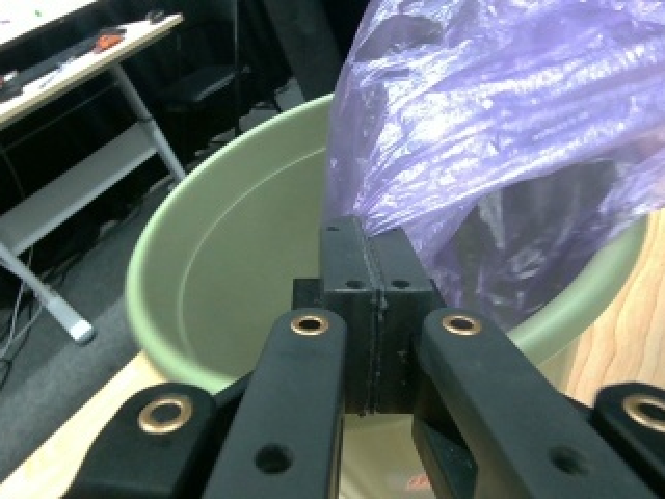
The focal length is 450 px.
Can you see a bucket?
Yes.
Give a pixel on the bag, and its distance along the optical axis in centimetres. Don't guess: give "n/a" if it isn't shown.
(547, 115), 13.3 cm
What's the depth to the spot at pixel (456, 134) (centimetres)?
Its depth is about 13.9 cm.
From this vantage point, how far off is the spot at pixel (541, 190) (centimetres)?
12.8 cm.
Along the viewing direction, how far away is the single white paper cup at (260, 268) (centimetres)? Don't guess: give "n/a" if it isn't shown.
n/a
